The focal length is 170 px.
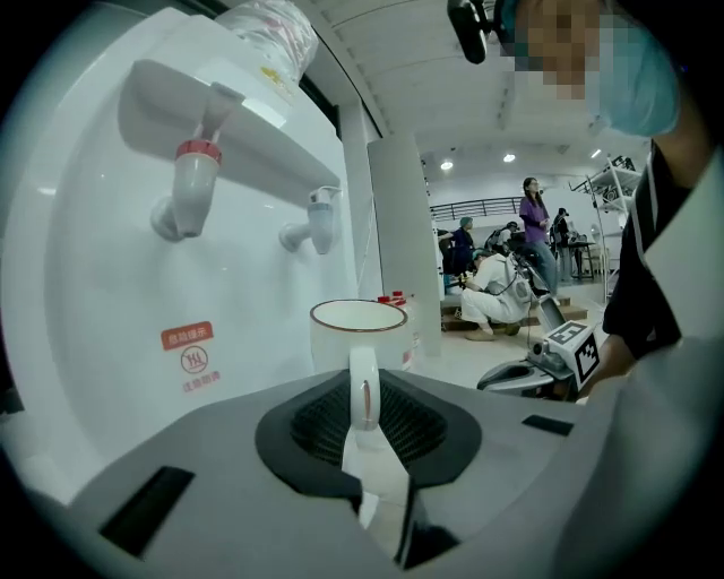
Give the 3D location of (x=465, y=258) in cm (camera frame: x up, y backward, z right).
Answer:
(49.2, -256.0, 169.4)

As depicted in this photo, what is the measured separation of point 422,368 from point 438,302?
19.22 inches

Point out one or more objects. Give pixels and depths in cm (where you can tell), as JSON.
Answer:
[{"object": "red tap", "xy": [191, 186]}, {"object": "cup", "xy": [356, 333]}, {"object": "pale tap", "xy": [312, 219], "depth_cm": 15.3}]

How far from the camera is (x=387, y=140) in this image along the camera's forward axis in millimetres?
1255

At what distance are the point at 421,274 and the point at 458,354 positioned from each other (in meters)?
0.712

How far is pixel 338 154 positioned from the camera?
0.738 ft

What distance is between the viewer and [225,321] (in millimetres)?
111

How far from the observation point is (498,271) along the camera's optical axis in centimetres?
119.7

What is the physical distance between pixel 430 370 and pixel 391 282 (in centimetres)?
70.3

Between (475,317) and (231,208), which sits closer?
(231,208)

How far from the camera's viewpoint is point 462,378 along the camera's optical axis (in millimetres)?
885

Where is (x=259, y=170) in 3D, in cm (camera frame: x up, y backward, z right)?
(11.7, -13.4, -10.3)

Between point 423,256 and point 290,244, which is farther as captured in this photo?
point 423,256

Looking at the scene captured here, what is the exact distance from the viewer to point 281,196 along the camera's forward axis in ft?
0.547

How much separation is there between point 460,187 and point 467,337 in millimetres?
7538

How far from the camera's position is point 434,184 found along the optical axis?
6.601 m

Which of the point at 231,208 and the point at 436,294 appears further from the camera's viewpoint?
the point at 436,294

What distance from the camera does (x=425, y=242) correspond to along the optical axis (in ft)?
3.960
